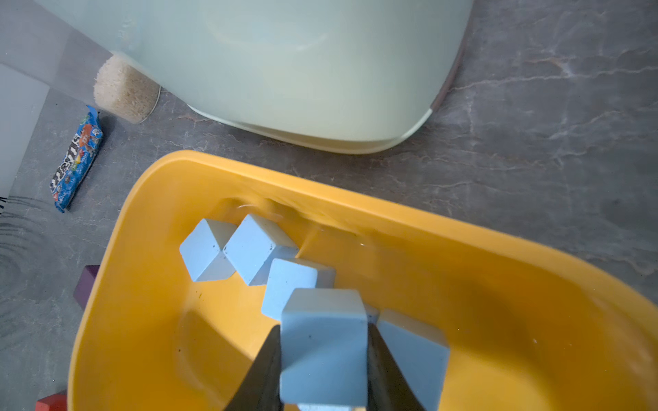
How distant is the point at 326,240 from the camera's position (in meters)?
0.15

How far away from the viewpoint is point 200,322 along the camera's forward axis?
18.3cm

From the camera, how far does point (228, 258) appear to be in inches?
5.68

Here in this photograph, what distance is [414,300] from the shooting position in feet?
0.41

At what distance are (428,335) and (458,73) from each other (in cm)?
14.1

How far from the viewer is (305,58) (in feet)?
0.24

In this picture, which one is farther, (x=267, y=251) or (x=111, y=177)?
(x=111, y=177)

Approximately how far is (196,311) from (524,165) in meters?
0.24

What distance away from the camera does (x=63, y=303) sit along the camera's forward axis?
0.27 m

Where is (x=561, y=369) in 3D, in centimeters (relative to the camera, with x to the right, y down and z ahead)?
(9.9, 6.3, 9.4)

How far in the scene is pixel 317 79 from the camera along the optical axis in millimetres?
84

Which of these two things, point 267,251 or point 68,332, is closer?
point 267,251

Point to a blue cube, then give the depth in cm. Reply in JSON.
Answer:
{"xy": [320, 362], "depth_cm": 7.9}

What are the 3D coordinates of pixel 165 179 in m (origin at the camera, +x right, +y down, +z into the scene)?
(-0.097, -0.015, 0.143)

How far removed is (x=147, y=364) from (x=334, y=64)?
0.21 m

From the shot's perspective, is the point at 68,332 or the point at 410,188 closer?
the point at 410,188

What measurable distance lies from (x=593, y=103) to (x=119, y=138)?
0.43 metres

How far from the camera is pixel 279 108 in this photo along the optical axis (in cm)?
11.8
